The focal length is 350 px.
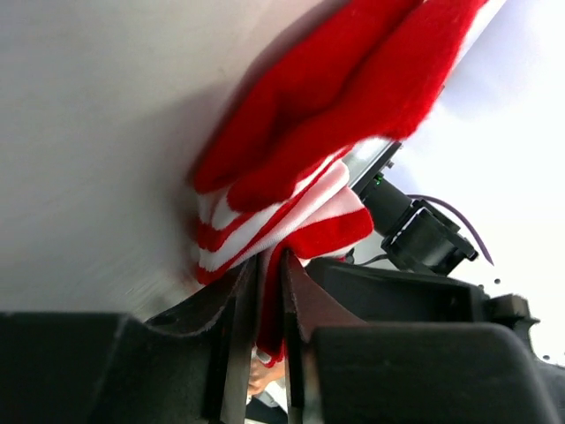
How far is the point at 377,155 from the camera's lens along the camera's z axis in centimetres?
43.7

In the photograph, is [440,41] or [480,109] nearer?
[440,41]

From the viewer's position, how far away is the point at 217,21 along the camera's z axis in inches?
1.71

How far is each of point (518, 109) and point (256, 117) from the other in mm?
628

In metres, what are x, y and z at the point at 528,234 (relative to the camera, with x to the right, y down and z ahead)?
(0.457, 0.037, 0.632)

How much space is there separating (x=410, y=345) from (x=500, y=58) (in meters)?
0.639

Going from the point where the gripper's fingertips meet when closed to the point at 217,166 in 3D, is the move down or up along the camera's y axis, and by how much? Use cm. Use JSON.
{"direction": "up", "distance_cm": 2.8}

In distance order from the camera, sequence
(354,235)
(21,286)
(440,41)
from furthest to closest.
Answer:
(354,235) → (440,41) → (21,286)

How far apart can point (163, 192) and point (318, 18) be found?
0.045 metres

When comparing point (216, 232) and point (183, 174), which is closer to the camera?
point (183, 174)

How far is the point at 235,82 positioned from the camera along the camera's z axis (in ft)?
0.188

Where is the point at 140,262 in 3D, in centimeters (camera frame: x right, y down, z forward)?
(-3.0, 1.0, 7.4)

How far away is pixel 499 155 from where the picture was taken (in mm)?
598

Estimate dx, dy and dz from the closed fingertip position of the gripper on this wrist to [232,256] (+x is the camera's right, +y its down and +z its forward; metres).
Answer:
(-0.010, -0.004, -0.038)

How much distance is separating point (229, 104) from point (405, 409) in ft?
0.169

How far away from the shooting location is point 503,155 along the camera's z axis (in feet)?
1.948

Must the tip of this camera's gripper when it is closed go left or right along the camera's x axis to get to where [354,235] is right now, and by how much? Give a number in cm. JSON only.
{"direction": "right", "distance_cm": 3.5}

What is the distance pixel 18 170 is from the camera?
35mm

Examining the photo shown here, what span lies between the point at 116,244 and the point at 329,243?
8.8cm

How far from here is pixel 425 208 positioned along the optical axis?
43.0cm

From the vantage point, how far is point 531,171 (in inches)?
22.97

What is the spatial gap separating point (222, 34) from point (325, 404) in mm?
45

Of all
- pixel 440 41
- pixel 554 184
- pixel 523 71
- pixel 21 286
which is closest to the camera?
pixel 21 286

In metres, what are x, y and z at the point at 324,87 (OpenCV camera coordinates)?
(0.009, -0.028, 0.075)

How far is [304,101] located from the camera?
7.5 centimetres

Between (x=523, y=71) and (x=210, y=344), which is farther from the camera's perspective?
(x=523, y=71)

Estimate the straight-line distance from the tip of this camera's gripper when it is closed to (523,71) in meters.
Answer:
0.570
